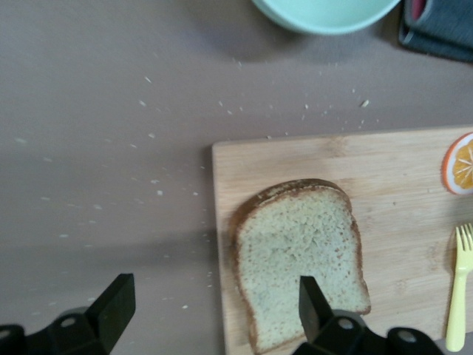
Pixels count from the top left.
### Q: how far are the fingertips from the wooden cutting board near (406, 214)?
(A) 119mm
(B) 195mm
(C) 518mm
(D) 318mm
(B) 195mm

### Please estimate the fingertips' distance from the orange slice.
(A) 27mm
(B) 115mm
(C) 55mm
(D) 237mm
(D) 237mm

